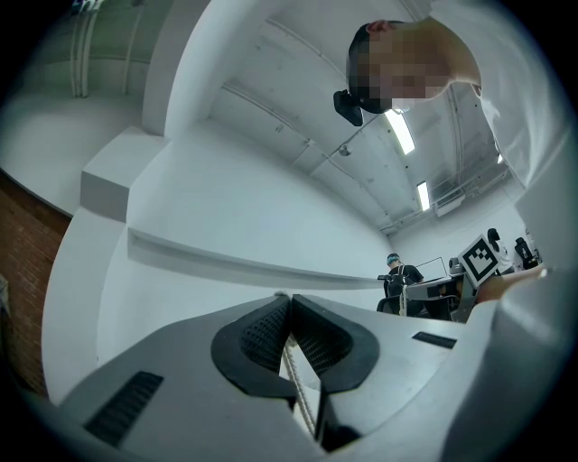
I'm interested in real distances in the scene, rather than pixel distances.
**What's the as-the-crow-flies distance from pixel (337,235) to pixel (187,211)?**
approx 1.81 m

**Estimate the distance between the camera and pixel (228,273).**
Approximately 0.97 m.

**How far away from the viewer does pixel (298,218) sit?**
1.55 m, roughly.

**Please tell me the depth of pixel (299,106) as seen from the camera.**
Pixel (299,106) sits about 1.52 m away.

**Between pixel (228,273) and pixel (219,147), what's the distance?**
It's about 1.30 m.

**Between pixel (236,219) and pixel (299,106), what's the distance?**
Best guess: 1.79 m.

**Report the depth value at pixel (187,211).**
It's about 0.82 m away.

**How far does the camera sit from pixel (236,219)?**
It's about 1.04 m away.

